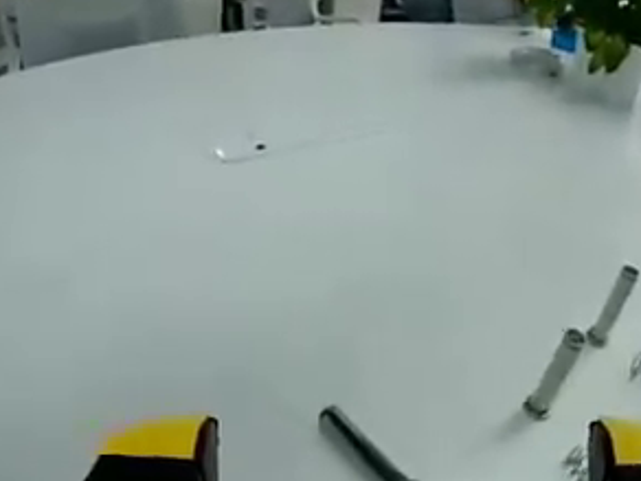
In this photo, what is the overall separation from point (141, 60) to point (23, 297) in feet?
2.070

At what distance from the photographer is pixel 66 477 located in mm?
180

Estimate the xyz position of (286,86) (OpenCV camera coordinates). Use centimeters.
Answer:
(-5.4, -21.8, 64.0)

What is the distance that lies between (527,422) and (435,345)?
71 mm

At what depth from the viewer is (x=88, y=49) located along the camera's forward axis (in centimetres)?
93.6

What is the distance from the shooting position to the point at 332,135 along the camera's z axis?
0.502m

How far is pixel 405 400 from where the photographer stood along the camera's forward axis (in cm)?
22.8

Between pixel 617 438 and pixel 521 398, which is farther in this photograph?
pixel 521 398

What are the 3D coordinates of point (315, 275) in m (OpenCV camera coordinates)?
(-0.004, 0.023, 0.309)

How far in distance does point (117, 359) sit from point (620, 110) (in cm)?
83.4

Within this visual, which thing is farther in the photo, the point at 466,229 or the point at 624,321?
the point at 466,229

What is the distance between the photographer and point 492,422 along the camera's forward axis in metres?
0.214

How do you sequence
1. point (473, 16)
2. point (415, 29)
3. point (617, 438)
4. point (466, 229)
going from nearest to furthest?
point (617, 438) < point (466, 229) < point (415, 29) < point (473, 16)

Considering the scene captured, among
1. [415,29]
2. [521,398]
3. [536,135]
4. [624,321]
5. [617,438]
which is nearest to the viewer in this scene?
[617,438]

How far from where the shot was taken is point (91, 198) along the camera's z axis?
379mm

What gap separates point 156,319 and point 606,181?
0.466 m

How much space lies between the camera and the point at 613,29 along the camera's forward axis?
591 mm

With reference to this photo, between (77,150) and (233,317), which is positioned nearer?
(233,317)

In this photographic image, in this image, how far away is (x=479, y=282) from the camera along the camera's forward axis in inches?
11.99

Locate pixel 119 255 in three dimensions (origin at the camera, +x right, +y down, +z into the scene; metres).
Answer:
(-0.148, 0.013, 0.318)

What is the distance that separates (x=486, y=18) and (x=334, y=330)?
1.414 m

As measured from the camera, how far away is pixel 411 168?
0.445m
